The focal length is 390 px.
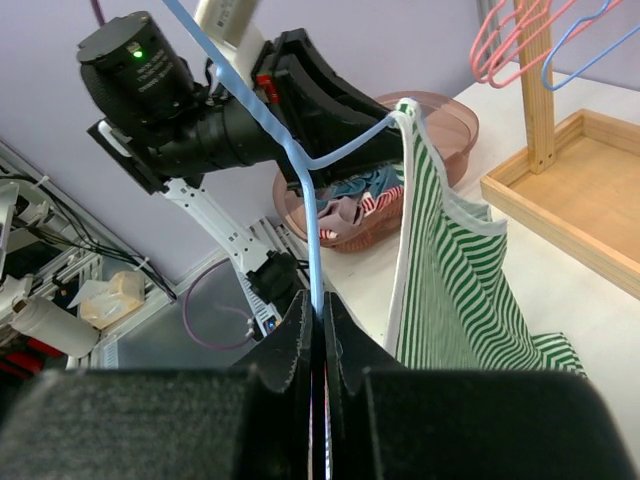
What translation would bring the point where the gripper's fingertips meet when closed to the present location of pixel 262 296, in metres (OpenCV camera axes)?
(-0.104, 0.071, 0.527)

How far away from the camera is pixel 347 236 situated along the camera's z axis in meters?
0.704

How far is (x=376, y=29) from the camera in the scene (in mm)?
861

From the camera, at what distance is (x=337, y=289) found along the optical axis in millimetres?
757

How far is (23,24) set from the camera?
2.016 feet

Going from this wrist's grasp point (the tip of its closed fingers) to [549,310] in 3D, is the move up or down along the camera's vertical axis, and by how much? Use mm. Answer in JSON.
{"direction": "down", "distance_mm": 77}

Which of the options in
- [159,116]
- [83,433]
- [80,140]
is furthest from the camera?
[80,140]

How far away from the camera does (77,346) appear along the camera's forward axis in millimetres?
954

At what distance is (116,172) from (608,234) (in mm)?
895

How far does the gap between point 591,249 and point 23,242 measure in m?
1.011

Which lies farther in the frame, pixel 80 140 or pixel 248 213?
pixel 248 213

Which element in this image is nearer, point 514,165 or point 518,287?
point 518,287

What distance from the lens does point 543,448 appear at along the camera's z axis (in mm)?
29

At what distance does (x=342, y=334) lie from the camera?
95mm

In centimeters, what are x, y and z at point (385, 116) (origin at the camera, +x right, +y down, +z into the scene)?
(4.5, -9.4, 28.8)

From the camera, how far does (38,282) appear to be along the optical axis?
4.121 feet

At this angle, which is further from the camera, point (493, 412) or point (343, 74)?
point (343, 74)

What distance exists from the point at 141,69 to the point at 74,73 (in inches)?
21.87

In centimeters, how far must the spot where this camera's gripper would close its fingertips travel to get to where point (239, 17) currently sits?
17.7

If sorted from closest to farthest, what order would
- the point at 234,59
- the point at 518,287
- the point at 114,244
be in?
1. the point at 234,59
2. the point at 518,287
3. the point at 114,244

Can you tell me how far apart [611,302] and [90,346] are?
1091 millimetres

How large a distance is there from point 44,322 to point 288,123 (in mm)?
927

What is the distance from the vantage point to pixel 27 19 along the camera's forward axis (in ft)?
2.013

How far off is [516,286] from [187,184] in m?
0.530

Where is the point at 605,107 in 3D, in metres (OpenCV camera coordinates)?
(0.555, -0.270, 0.763)

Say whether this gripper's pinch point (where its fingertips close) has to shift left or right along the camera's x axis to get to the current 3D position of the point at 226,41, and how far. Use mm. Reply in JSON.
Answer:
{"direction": "left", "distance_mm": 57}

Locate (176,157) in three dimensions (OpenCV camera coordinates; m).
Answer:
(-0.117, -0.069, 0.310)
